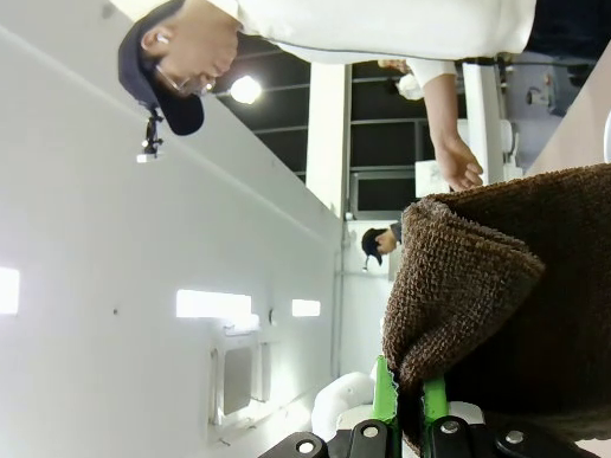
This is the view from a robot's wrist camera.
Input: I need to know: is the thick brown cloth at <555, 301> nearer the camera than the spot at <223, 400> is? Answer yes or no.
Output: Yes.
